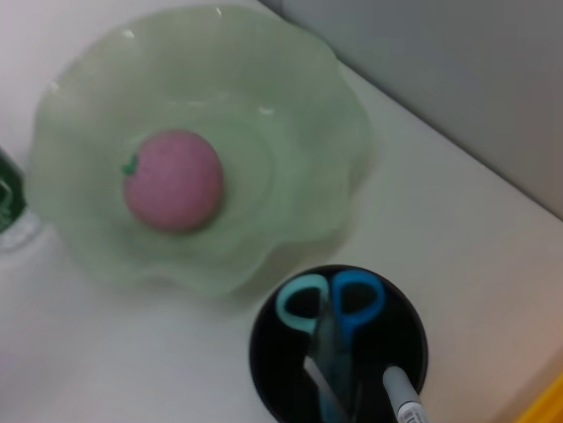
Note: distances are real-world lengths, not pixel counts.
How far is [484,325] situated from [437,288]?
3.7 centimetres

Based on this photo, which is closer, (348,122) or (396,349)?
(396,349)

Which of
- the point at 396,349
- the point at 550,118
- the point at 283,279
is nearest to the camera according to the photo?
the point at 396,349

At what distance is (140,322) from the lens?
39.4cm

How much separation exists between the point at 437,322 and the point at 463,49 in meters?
0.172

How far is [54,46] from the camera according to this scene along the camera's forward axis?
49.9 centimetres

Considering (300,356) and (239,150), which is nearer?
(300,356)

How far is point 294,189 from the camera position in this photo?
422 mm

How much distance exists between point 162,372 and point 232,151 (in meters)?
0.163

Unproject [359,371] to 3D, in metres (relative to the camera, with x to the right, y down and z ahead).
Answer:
(0.041, 0.083, 0.312)

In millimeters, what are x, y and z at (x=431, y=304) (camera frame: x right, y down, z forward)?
(97, 60, 389)

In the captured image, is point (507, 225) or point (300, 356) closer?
point (300, 356)

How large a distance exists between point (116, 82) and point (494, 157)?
0.885 feet

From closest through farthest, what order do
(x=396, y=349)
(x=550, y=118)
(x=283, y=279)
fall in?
1. (x=396, y=349)
2. (x=550, y=118)
3. (x=283, y=279)

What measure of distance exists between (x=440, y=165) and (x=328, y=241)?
100 mm

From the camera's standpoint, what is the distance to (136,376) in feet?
1.245

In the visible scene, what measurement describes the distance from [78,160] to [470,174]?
272 millimetres

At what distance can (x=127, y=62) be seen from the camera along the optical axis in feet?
1.411

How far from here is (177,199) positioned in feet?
1.234

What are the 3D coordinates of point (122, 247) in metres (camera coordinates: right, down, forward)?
(-0.102, 0.023, 0.390)

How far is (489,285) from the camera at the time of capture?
39.2 centimetres

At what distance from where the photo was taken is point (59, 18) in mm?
511

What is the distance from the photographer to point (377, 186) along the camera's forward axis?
427 mm
